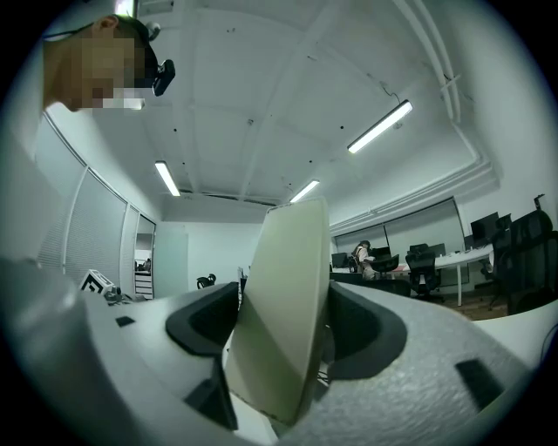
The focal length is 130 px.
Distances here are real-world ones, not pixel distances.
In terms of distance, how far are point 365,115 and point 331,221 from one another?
10.359 ft

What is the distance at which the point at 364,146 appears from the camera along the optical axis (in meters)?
2.410

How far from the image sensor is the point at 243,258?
379.7cm

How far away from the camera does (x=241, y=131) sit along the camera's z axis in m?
2.134

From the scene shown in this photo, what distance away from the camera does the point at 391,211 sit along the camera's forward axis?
2.392 metres

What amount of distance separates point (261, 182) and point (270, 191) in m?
0.614

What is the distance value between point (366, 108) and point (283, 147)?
1746 millimetres

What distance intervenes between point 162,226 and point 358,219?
5393mm

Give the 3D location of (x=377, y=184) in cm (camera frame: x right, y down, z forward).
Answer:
(239.5, -85.2, 272.5)

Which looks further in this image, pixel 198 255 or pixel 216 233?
pixel 216 233

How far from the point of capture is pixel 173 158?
2503 millimetres

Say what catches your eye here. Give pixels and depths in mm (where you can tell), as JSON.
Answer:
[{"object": "glasses case", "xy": [284, 301]}, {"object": "white table", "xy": [455, 255]}, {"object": "person", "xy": [359, 255], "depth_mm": 2308}]

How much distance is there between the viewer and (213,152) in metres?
2.551

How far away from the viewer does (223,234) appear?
381.7 centimetres

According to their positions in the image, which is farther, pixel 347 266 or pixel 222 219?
pixel 222 219

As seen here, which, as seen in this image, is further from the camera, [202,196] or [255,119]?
[202,196]

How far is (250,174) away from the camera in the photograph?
3.162 metres

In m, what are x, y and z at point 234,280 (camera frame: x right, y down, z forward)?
(-1.325, 1.764, 3.467)
